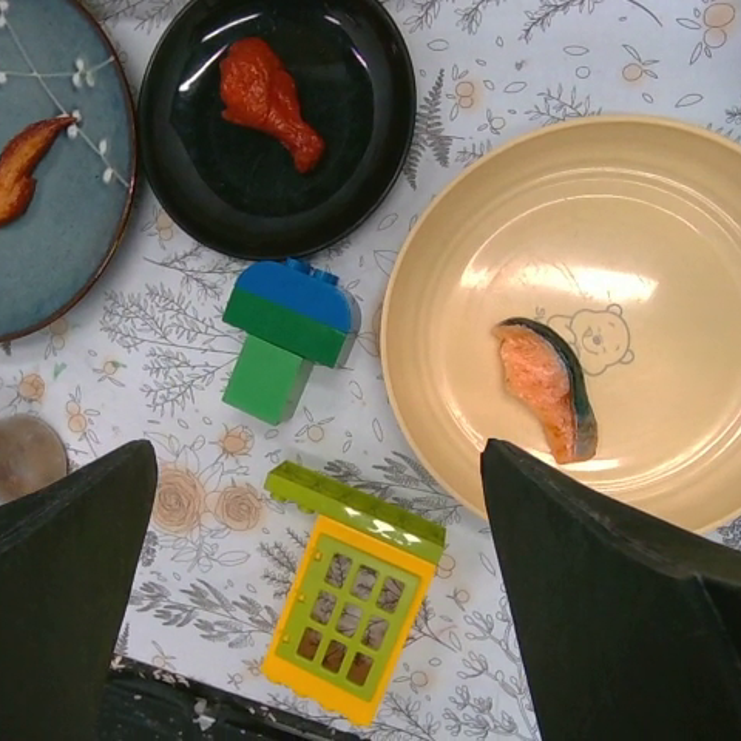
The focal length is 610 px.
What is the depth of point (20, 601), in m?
0.084
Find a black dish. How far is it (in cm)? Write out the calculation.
Position in the image: (227, 184)
Edge pixels: (139, 129), (412, 129)
Apparent size = 412 − 139 = 273 px
Real size ≈ 14.5 cm
Depth = focal length × real size ÷ apparent size = 610 × 14.5 ÷ 273 = 32.4 cm
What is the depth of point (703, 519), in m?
0.273
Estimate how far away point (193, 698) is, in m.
0.376
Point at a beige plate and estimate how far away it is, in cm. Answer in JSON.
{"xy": [642, 235], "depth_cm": 28.7}
